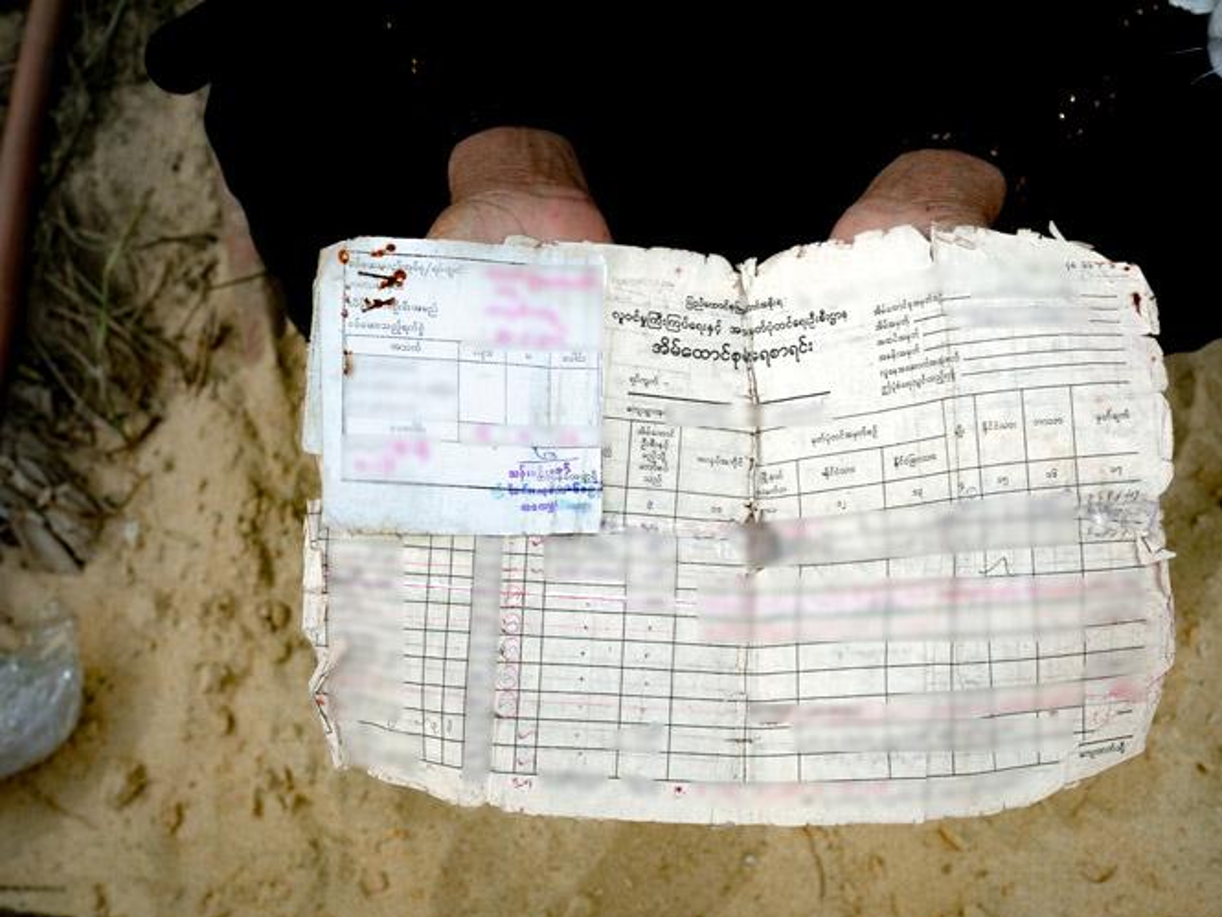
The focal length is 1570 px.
Input: Give me the direct distance from the tattered paper document @ (769, 539) to the spot at pixel (1055, 741). In centimeters, please. Round it.
Output: 14
Input: What's the depth to the tattered paper document @ (769, 539)? In centimeters, please. Round it.
Output: 63
Input: Compute the depth of the spot at pixel (758, 747) in camera coordinates. In centimeters, please. Round it.
Output: 63
Input: Give the depth of the spot at pixel (1024, 401) relative to the camera. In centimeters, please. Round it.
Output: 61
Input: Work out how far the spot at pixel (1055, 741) is from the camera's viewpoint. In centimeters, please. Round it.
Output: 63
